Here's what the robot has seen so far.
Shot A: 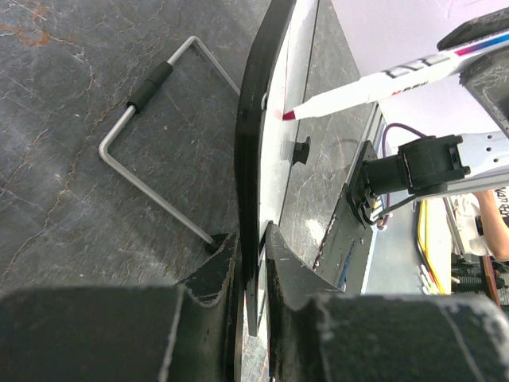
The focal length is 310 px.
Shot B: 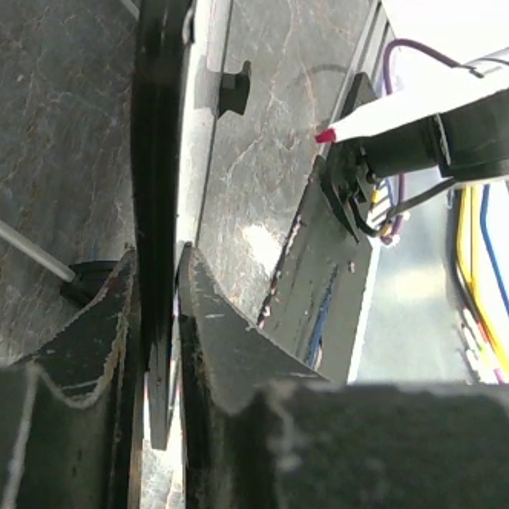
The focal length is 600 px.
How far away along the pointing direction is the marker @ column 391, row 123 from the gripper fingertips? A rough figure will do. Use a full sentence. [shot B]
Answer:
The forward offset of the marker @ column 391, row 123 from the gripper's fingertips along the tool axis is 30 mm.
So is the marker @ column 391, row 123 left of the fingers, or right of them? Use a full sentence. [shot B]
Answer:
Measured against the claw, the marker @ column 391, row 123 lies right.
